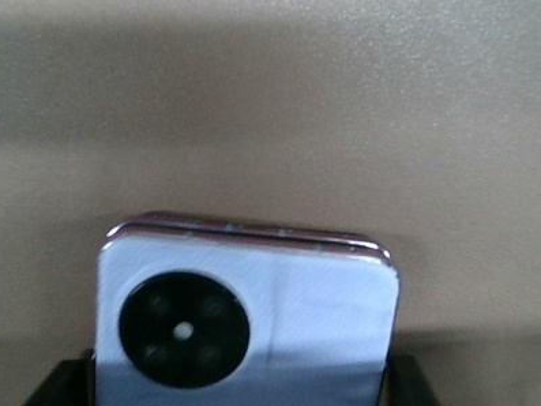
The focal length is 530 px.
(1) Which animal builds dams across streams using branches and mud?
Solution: The beaver
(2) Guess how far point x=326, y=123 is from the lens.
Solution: 13.7 centimetres
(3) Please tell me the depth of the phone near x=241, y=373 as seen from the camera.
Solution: 13.8 centimetres
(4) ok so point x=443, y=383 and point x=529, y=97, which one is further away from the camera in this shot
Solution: point x=443, y=383
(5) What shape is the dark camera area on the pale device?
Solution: The dark camera area is round.
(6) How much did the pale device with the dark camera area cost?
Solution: I can't tell its price from the photo.
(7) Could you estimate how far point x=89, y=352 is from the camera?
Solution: 15.7 centimetres
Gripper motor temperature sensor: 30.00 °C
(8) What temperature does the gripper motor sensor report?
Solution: 30.00 °C
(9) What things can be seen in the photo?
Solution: A pale phone with a dark camera area, parts of two black gripper fingers and a plain brownish surface are in view.
